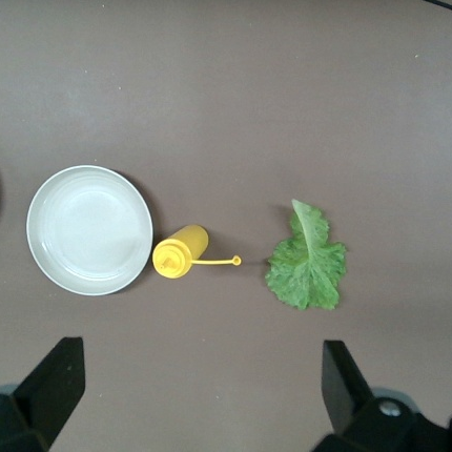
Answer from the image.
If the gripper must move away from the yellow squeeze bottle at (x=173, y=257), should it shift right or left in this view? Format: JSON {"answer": "right"}
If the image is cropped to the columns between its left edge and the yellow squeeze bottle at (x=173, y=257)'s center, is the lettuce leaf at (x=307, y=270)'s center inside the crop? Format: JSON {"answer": "no"}
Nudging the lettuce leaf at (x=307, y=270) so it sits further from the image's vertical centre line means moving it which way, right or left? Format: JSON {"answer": "right"}
